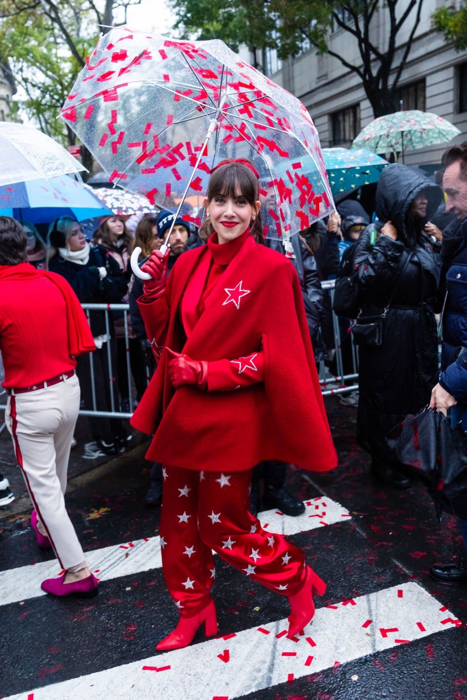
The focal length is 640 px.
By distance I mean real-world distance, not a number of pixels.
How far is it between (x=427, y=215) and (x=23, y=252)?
2.84 metres

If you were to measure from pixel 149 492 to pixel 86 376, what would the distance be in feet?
5.05

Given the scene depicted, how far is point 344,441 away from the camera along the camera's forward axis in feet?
20.0

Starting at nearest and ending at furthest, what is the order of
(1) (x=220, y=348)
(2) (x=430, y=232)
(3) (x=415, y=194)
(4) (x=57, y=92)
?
(1) (x=220, y=348) → (3) (x=415, y=194) → (2) (x=430, y=232) → (4) (x=57, y=92)

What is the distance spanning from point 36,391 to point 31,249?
286cm

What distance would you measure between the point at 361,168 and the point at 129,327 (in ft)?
14.5

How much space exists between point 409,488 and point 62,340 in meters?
2.91

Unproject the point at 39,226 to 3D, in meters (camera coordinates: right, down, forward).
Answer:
(-2.16, -1.38, 7.16)

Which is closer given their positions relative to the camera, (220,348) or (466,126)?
(220,348)

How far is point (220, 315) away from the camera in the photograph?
8.98ft

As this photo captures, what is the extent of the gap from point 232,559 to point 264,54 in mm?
31439

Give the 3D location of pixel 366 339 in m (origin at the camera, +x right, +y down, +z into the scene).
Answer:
(1.00, -0.08, 4.80)

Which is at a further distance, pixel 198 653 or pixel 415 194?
pixel 415 194

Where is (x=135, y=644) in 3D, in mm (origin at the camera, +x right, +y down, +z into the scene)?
(-495, 1481, 3223)

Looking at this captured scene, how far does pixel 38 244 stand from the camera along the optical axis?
244 inches

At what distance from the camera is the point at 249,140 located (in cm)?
342

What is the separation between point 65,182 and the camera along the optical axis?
610 centimetres

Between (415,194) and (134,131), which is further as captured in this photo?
(415,194)

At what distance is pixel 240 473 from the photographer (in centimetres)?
288

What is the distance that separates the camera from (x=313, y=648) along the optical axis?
3107 mm

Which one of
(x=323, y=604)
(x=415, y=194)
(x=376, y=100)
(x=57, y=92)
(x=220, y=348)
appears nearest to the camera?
(x=220, y=348)

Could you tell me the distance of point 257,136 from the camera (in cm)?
339

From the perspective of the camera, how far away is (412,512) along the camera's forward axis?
15.0 feet
